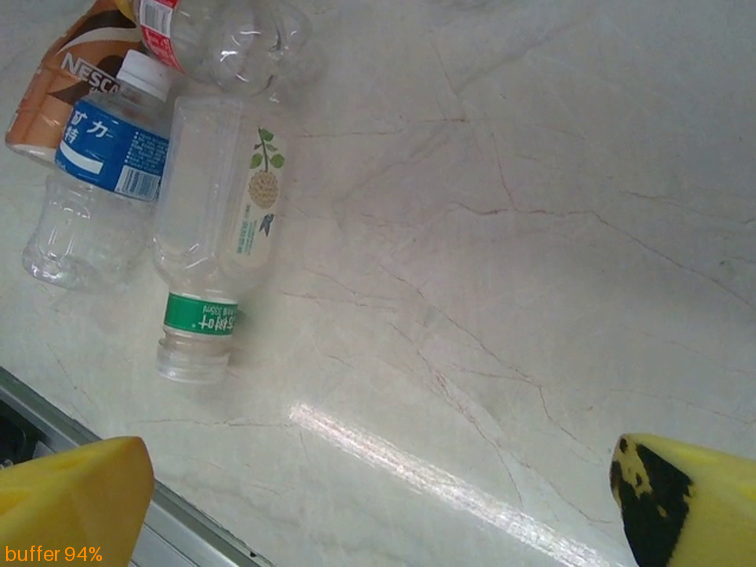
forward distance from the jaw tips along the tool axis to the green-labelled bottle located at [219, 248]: 16.5 centimeters
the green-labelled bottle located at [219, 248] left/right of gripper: left
